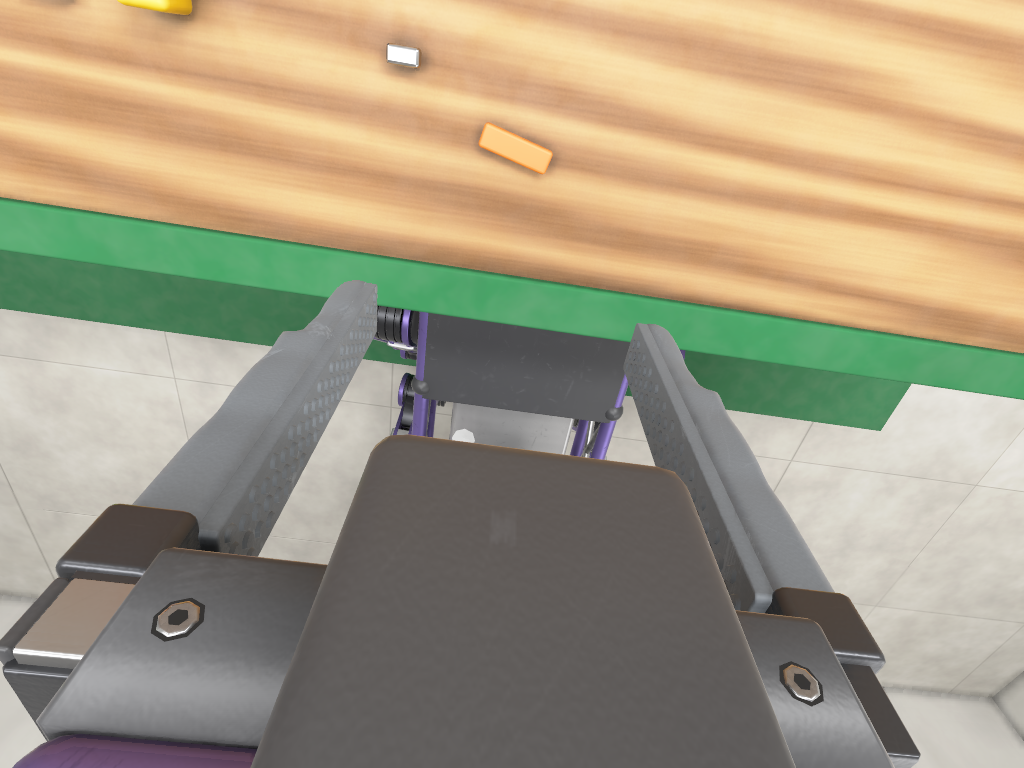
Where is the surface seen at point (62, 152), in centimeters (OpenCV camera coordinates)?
(-39.3, -20.2, 45.8)

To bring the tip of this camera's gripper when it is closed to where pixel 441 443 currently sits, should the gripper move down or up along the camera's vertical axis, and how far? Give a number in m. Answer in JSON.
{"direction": "down", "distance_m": 0.024}

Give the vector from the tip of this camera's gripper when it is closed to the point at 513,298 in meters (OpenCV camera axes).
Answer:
(0.004, -0.065, 0.343)

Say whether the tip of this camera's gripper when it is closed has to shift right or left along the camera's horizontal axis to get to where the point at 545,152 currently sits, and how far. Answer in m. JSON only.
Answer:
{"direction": "right", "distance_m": 0.030}

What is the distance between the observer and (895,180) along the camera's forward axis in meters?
0.460

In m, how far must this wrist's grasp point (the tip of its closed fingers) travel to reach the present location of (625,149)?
0.351

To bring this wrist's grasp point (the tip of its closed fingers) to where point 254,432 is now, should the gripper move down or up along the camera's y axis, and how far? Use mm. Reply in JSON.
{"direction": "down", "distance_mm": 27}

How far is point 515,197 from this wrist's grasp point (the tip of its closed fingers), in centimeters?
33.9

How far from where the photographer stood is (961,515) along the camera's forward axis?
168.4 centimetres

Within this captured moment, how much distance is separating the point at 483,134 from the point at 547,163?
59 mm

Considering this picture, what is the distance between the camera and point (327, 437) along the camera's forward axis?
1556 millimetres

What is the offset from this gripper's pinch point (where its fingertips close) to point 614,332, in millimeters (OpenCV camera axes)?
(105, -34, 361)

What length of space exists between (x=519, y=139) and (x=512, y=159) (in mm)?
17

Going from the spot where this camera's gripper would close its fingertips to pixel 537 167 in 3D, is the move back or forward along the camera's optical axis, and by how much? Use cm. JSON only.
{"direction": "forward", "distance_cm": 28.1}

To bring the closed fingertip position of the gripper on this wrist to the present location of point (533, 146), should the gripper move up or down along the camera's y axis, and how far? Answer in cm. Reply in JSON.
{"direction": "up", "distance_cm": 18.2}

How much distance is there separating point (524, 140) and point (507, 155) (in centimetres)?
1.8

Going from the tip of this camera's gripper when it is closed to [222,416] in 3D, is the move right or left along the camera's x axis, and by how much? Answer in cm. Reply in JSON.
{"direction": "left", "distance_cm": 5.2}

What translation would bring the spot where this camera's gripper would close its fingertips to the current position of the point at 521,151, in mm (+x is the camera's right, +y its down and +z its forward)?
(10, -178, 275)

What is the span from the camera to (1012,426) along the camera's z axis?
1497 mm

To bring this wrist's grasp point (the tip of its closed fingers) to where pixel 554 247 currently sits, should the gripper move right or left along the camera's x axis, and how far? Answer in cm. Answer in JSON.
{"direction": "right", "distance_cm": 4.2}
